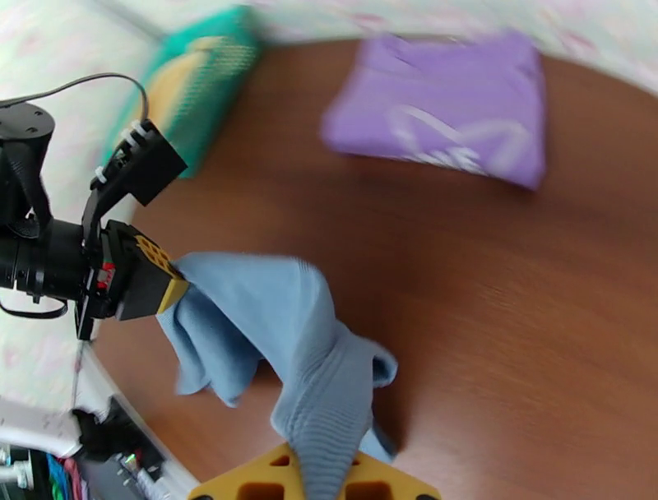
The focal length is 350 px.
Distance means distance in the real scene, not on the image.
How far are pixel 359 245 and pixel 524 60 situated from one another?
11.37 inches

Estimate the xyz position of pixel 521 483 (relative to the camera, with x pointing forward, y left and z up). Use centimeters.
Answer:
(23.1, -18.6, -19.4)

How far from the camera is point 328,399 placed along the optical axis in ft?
0.303

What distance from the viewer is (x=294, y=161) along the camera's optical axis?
42.6 cm

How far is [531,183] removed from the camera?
0.265m

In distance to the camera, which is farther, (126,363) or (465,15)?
(126,363)

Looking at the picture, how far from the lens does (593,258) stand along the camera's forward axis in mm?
240

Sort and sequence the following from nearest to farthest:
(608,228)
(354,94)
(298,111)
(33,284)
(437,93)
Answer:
(33,284), (608,228), (437,93), (354,94), (298,111)

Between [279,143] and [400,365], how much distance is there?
0.323 meters

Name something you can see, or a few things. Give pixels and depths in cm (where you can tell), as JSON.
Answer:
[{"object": "purple shirt", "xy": [444, 131], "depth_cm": 28.9}, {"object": "basket", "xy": [218, 61], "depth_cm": 46.5}, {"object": "blue cloth", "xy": [280, 329]}]

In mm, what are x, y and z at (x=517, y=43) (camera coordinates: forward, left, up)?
(270, -223, 260)

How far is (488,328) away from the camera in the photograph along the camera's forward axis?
28.2 centimetres

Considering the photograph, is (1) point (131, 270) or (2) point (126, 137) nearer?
(2) point (126, 137)

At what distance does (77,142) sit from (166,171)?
564 millimetres

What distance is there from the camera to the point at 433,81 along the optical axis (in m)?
0.314

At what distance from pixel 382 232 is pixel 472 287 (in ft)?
0.356

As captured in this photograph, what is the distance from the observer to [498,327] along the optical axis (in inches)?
10.91

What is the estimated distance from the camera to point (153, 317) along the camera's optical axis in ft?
1.692
